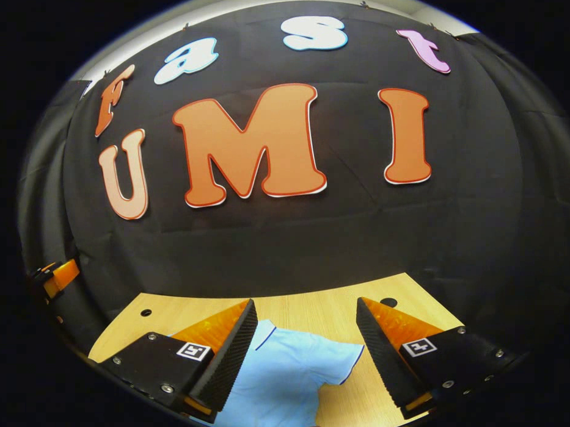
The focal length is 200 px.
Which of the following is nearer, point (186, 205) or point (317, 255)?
point (186, 205)

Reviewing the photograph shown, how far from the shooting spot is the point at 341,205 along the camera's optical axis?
0.489 meters

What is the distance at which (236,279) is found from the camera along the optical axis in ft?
1.891

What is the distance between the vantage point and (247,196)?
18.71 inches

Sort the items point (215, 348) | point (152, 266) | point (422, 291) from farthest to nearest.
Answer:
point (152, 266), point (422, 291), point (215, 348)

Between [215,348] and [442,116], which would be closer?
[215,348]

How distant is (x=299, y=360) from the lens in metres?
0.311

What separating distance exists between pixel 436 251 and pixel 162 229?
92.8cm

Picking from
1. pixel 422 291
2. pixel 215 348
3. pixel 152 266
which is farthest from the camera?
pixel 152 266

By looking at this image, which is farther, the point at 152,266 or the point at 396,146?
the point at 152,266

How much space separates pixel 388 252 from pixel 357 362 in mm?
391

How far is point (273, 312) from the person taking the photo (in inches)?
20.27

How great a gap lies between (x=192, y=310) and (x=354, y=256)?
0.576 metres

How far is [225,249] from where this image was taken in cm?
53.5

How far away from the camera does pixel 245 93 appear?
396mm

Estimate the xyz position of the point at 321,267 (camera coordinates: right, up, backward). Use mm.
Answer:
(106, -184, -560)

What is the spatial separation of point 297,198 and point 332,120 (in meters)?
0.240

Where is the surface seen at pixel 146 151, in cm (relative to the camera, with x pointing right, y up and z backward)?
(-40.6, 20.3, -43.6)

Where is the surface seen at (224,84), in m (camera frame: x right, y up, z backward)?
(-0.166, 0.380, -0.387)

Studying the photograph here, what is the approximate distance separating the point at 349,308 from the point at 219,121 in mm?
660

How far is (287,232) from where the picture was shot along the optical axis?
0.515 m

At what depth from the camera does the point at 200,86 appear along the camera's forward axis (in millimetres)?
387

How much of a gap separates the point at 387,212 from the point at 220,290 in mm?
599
